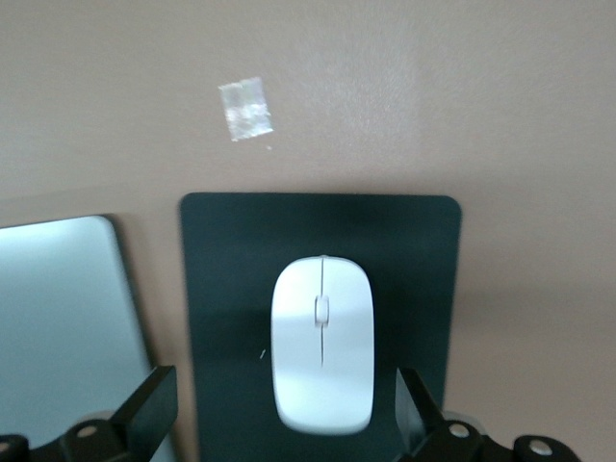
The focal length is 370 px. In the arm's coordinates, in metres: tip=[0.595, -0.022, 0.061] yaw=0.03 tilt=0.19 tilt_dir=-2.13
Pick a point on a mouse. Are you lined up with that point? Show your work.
Mouse: pixel (322, 341)
Where the gripper would land: (303, 318)
Offset right in the image ~ 0.012 m
Offset up in the image ~ -0.013 m
Image right, in the arm's axes = (cos(yaw), sin(yaw)) = (cos(0.03), sin(0.03)) = (1.000, 0.030)
Image up, in the arm's axes = (-sin(yaw), cos(yaw)) = (-0.030, 1.000)
Move = offset right * image right + offset up * image up = 0.012 * (1.000, 0.030) + (-0.013) * (-0.030, 1.000) = (0.012, -0.013) m
Target = tip + move = (0.595, -0.022) + (0.012, -0.013) = (0.607, -0.035) m
Distance to move = sqrt(0.012**2 + (-0.013)**2) = 0.018 m
Lined up (within 0.02 m)? 0.018 < 0.02, so yes
